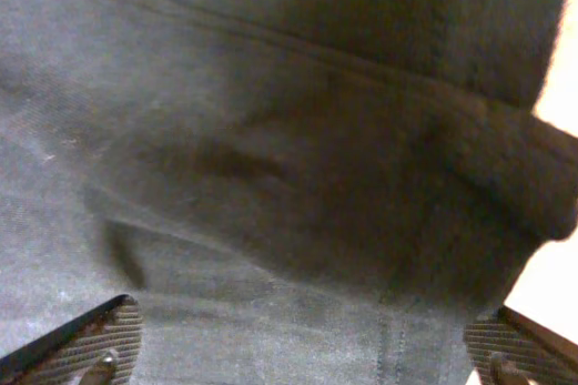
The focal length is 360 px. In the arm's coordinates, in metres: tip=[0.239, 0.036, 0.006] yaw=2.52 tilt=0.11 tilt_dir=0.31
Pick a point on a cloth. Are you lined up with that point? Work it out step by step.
Cloth: pixel (260, 155)
Where the gripper would land: (305, 280)
Error right in the image: about -0.011 m
Error up in the image: about 0.040 m
Image right, in the arm's axes = (cos(yaw), sin(yaw)) = (cos(2.52), sin(2.52)) = (-0.813, 0.582)
Image up, in the arm's axes = (-sin(yaw), cos(yaw)) = (-0.582, -0.813)
Move = error right * image right + error up * image up = -0.011 * (-0.813, 0.582) + 0.040 * (-0.582, -0.813) = (-0.014, -0.039) m
New position = tip + move = (0.239, 0.036) + (-0.014, -0.039) = (0.225, -0.003) m
Distance to move = sqrt((-0.014)^2 + (-0.039)^2) = 0.041 m
Lined up (within 0.02 m)? 0.041 >= 0.02, so no
